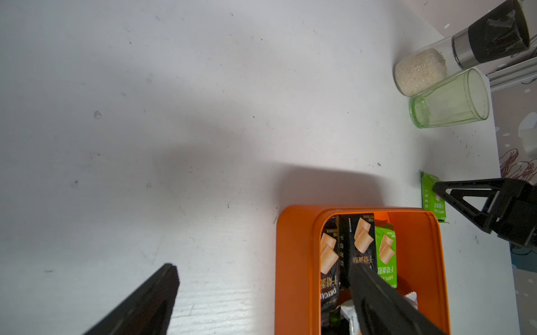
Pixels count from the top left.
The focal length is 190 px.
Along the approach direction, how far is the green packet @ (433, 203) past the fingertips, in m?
0.185 m.

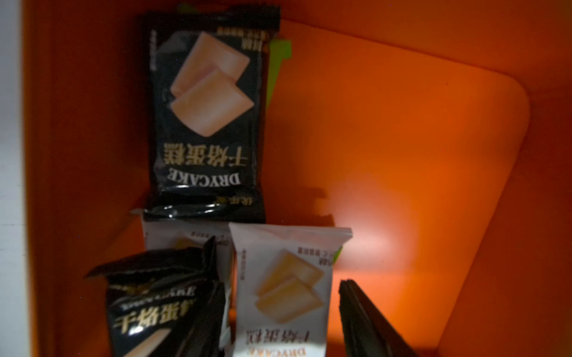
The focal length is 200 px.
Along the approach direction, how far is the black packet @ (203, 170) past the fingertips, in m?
0.008 m.

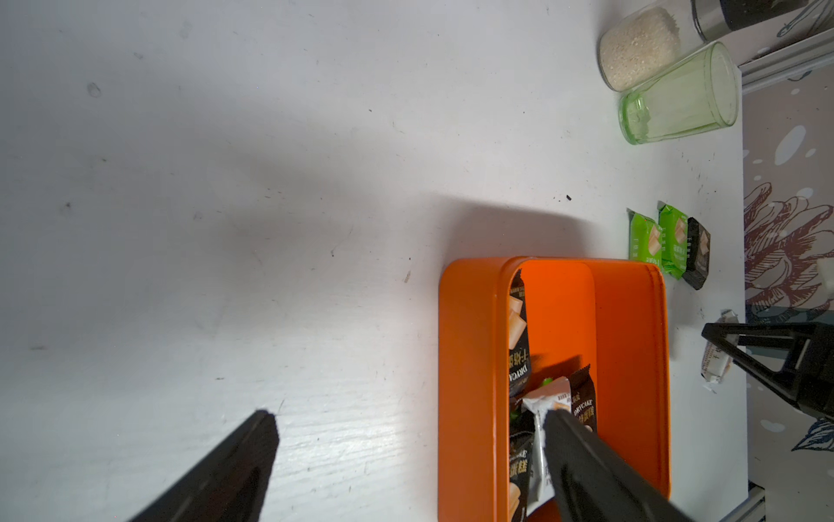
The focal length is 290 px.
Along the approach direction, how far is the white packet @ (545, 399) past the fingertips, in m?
0.076 m.

